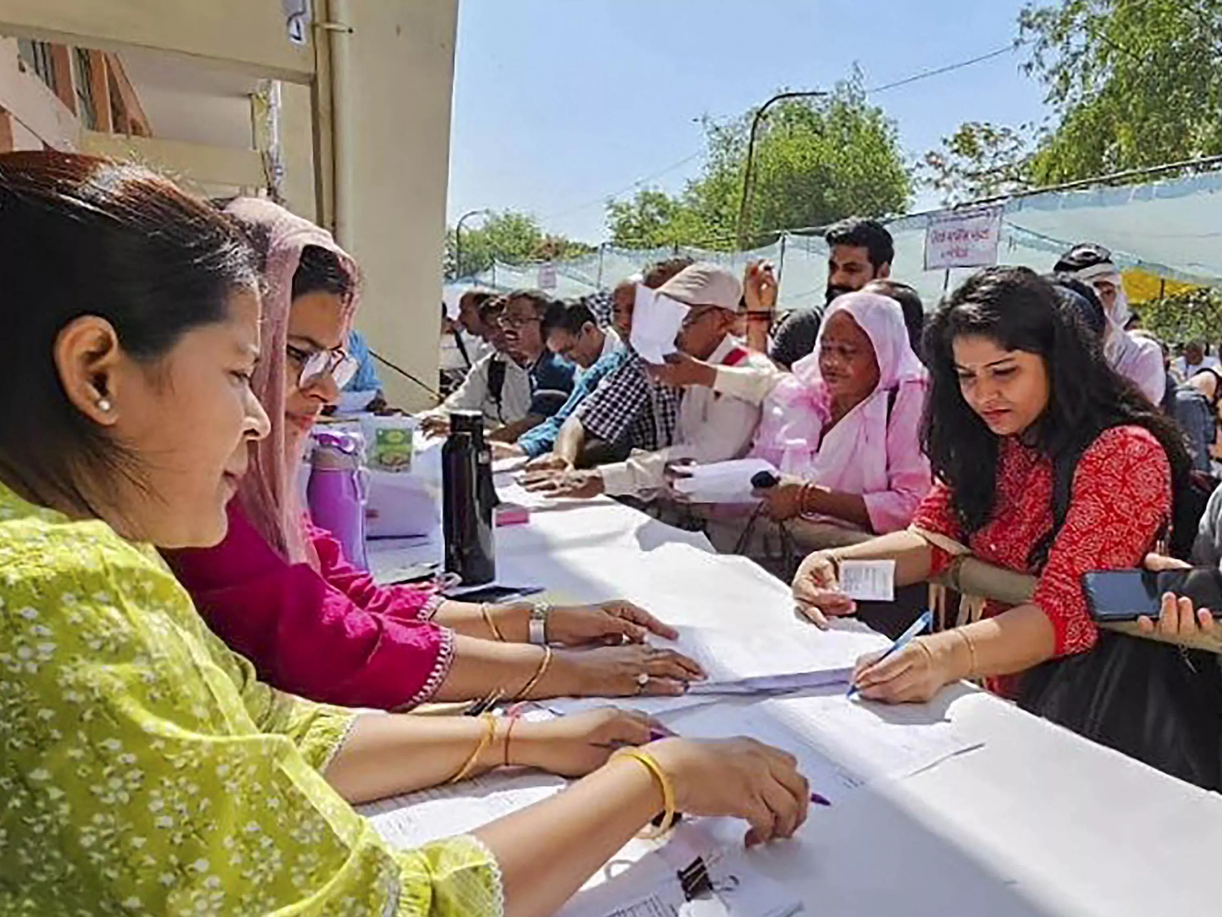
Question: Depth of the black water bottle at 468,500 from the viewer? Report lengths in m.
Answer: 1.67

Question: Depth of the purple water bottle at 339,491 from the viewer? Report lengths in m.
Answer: 1.64

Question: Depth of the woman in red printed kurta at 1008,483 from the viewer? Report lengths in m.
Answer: 1.60

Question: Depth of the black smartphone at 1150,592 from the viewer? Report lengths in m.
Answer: 1.32

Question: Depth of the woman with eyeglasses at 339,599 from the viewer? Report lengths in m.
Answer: 1.20

